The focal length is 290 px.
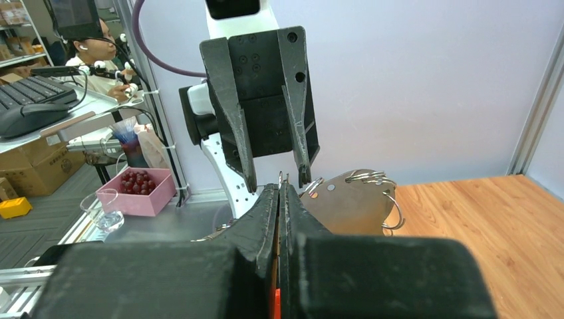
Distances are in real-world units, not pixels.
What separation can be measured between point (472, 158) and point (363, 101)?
399mm

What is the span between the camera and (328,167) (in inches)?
33.74

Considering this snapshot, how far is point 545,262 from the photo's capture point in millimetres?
571

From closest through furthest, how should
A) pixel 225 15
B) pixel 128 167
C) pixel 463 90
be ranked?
pixel 225 15, pixel 463 90, pixel 128 167

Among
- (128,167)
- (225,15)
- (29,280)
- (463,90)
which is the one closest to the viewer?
(225,15)

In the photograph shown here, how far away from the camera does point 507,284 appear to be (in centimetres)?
53.9

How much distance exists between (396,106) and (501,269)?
0.435 meters

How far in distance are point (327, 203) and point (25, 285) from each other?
2.647ft

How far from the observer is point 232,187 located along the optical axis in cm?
55.5

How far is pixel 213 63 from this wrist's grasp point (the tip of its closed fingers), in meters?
0.116

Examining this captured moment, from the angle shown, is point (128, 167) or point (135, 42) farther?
point (128, 167)

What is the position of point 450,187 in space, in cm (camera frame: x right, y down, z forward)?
(48.6, 8.3, 80.4)

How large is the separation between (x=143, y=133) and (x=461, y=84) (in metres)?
0.936

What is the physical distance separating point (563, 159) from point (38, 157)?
3.293 meters

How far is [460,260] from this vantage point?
33 millimetres

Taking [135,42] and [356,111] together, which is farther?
[356,111]

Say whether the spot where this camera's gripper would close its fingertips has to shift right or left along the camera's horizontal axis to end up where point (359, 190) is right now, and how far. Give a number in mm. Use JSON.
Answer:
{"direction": "right", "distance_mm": 47}

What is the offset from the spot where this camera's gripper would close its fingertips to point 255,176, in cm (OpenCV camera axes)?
(-0.9, -0.6, 2.9)

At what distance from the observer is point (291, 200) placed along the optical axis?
0.387ft

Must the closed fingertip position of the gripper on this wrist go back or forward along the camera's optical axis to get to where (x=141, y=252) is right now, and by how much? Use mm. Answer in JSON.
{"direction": "back", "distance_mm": 115}

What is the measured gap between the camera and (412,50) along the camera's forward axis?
701mm

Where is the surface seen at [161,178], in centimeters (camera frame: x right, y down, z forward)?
(-36.7, 6.4, 88.6)

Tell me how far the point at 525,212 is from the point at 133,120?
1.121 m

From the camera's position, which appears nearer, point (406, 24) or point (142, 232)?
point (406, 24)

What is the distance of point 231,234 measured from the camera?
3.28 inches

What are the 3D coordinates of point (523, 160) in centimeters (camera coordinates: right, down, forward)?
(72.2, 0.8, 83.4)

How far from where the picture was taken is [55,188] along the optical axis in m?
2.582
